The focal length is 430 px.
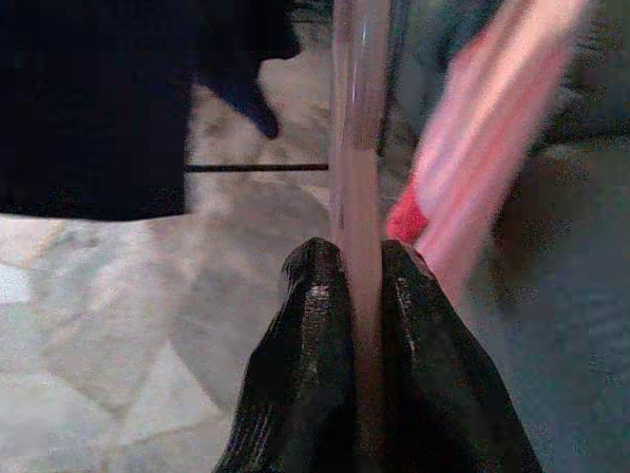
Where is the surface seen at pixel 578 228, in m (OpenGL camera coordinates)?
(0.310, 0.009, -0.498)

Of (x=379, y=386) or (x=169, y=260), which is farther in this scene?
(x=169, y=260)

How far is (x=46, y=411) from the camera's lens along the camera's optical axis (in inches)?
26.71

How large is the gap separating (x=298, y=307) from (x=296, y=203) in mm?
908

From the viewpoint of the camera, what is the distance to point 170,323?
784mm

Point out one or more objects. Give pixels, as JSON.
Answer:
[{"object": "hanger", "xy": [356, 132]}]

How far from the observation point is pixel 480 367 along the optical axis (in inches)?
2.36

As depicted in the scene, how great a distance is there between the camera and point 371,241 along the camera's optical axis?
78 mm

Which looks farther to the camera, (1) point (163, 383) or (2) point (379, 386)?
(1) point (163, 383)

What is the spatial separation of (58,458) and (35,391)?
117 mm

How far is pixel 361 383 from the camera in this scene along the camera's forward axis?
66 millimetres

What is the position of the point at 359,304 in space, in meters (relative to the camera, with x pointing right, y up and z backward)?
(0.007, -0.011, -0.072)

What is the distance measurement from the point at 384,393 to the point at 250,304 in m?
0.776

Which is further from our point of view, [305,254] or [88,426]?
[88,426]

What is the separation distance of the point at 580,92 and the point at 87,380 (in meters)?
0.840

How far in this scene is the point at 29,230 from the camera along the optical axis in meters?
0.856

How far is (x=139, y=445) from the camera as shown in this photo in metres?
0.667

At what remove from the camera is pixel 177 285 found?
0.827 meters
